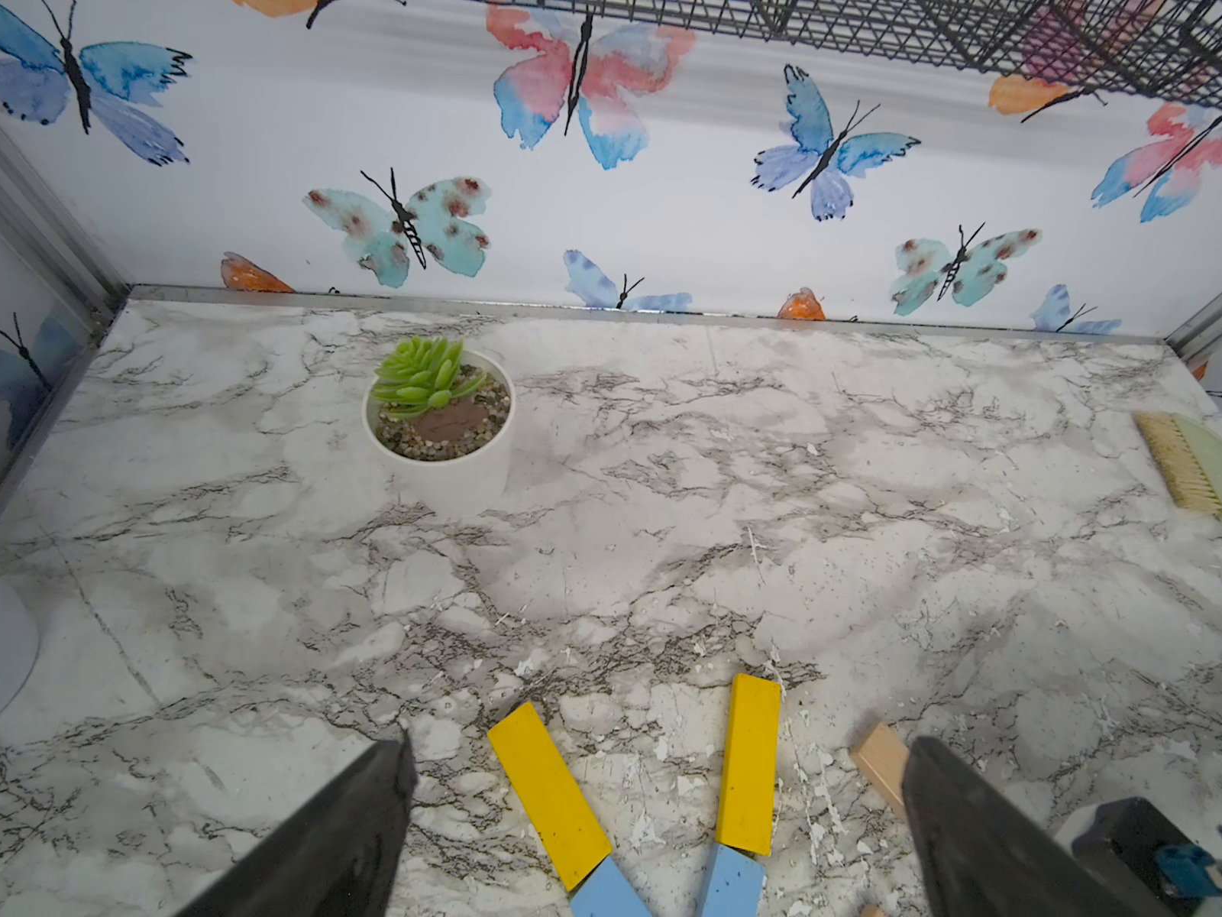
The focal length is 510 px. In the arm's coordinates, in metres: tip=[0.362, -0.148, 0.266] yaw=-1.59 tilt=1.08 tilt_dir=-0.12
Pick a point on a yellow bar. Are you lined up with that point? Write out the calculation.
Yellow bar: at (576, 842)
Spot straight below the gripper: (573, 815)
Gap right in the picture ≈ 0.002 m
Gap up in the picture ≈ -0.011 m
Picture right, in the arm's axes = (cos(yaw), sin(yaw)) = (cos(-1.59), sin(-1.59)) = (-0.019, -1.000)
Picture up, in the arm's axes = (-sin(yaw), cos(yaw)) = (1.000, -0.019)
Move = gap right × picture right + gap up × picture up = 0.002 × (-0.019, -1.000) + (-0.011) × (1.000, -0.019) = (-0.011, -0.002) m
New position = tip + move = (0.362, -0.148) + (-0.011, -0.002) = (0.351, -0.150) m
Distance to move = √((-0.011)² + (-0.002)²) = 0.011 m
Lined up (within 0.02 m)? 0.011 < 0.02, so yes
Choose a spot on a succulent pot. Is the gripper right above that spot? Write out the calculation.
Succulent pot: at (459, 485)
Spot straight below the gripper: (573, 815)
Gap right in the picture ≈ -0.089 m
Gap up in the picture ≈ 0.170 m
Picture right, in the arm's axes = (cos(yaw), sin(yaw)) = (cos(-1.59), sin(-1.59)) = (-0.019, -1.000)
Picture up, in the arm's axes = (-sin(yaw), cos(yaw)) = (1.000, -0.019)
Move = gap right × picture right + gap up × picture up = -0.089 × (-0.019, -1.000) + 0.170 × (1.000, -0.019) = (0.172, 0.086) m
New position = tip + move = (0.362, -0.148) + (0.172, 0.086) = (0.534, -0.062) m
Distance to move = √(0.172² + 0.086²) = 0.192 m
Lined up (within 0.02 m)? 0.192 ≥ 0.02, so no
